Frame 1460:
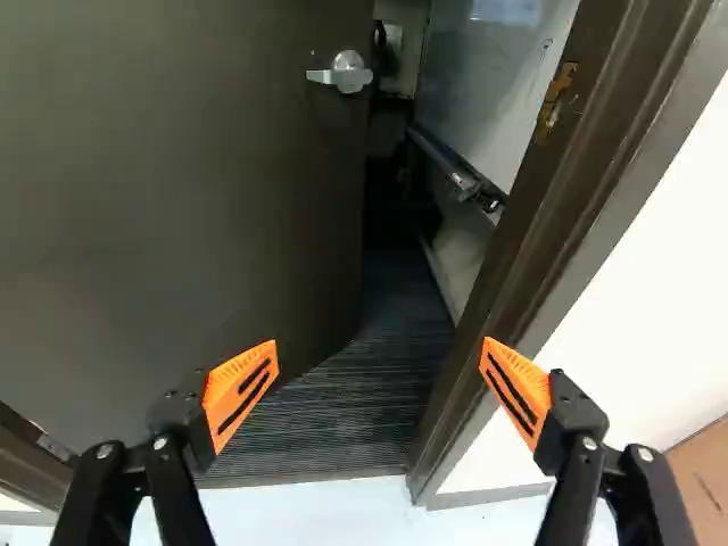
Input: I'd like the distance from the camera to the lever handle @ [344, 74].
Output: 556mm.
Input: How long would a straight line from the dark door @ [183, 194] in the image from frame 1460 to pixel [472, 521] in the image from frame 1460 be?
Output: 1148mm.
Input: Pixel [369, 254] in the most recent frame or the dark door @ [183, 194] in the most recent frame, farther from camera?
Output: Pixel [369, 254] in the most recent frame.
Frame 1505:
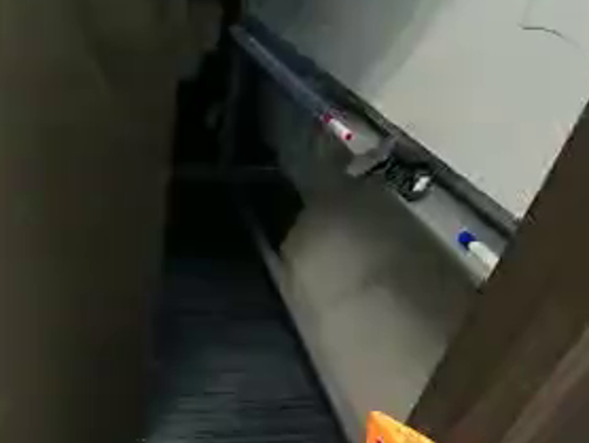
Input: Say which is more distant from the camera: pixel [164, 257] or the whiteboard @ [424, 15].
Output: Pixel [164, 257].
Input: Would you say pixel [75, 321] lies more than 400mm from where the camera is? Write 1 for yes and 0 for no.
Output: 1
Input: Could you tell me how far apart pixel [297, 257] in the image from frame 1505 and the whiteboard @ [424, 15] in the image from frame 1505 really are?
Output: 917mm.
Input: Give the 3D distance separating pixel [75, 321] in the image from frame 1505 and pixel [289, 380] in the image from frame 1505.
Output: 805mm.
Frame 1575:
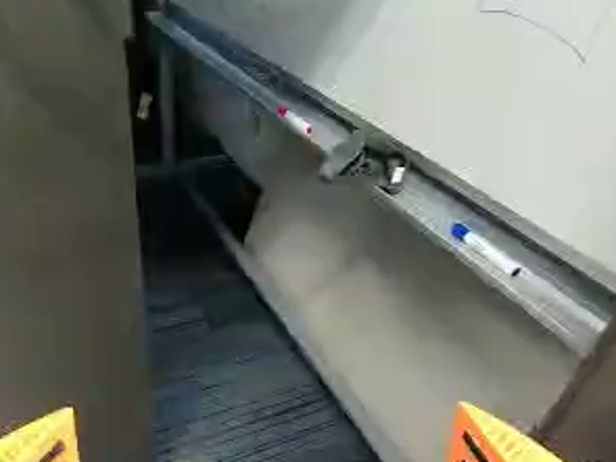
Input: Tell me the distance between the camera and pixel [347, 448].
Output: 1171mm.
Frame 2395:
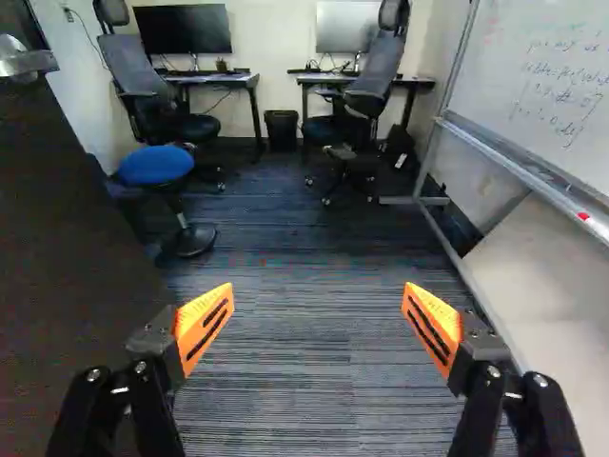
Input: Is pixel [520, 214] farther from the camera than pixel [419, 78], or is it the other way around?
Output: Pixel [419, 78].
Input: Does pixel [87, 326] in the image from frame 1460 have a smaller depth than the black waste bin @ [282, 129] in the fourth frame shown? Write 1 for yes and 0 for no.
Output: 1
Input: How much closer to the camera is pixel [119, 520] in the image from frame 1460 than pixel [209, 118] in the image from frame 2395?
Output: 1710mm.
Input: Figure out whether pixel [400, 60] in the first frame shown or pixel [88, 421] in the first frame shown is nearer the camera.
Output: Pixel [88, 421] in the first frame shown.
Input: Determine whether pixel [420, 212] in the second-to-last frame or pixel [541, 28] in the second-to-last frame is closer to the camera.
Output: Pixel [541, 28] in the second-to-last frame.
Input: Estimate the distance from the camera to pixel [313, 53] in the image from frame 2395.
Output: 2222mm.
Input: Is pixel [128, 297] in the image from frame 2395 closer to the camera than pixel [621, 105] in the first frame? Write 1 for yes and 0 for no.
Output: 0
